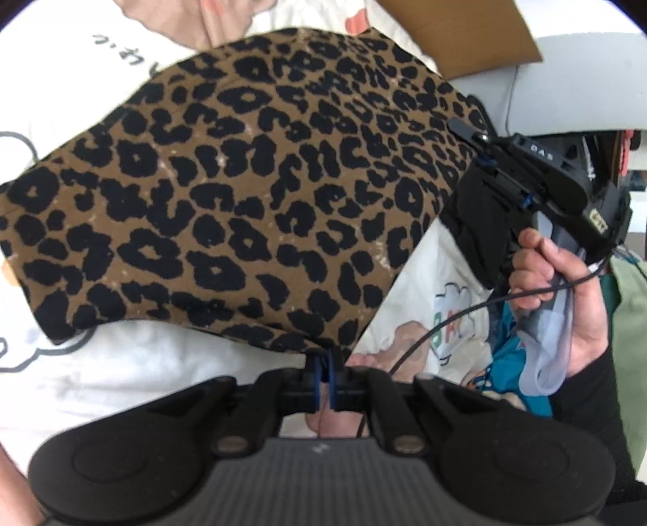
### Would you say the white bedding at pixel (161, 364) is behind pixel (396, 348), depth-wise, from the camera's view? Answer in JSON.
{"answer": false}

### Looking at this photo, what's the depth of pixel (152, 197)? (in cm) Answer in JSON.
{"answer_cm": 14.5}

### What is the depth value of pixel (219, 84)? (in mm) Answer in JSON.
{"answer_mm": 162}

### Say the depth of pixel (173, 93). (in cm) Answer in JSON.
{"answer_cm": 14.3}

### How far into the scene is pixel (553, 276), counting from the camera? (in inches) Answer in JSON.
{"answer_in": 8.5}

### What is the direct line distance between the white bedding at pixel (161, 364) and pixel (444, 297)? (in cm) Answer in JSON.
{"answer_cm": 36.3}

